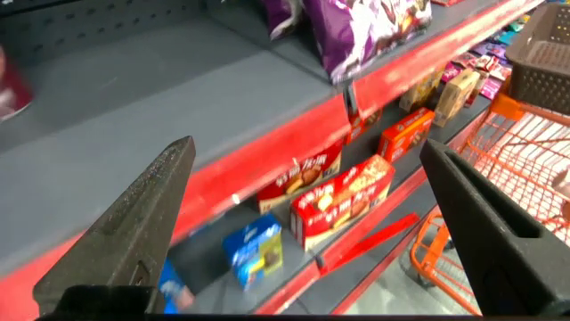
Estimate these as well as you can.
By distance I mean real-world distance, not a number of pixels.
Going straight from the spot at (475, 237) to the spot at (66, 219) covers 24.3 centimeters.
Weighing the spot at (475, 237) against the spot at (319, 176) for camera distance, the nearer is the spot at (475, 237).
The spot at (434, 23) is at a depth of 42.8 centimeters.
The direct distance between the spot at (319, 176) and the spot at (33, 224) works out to 59.0 centimeters.
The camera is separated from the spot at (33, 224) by 20.8 centimeters.
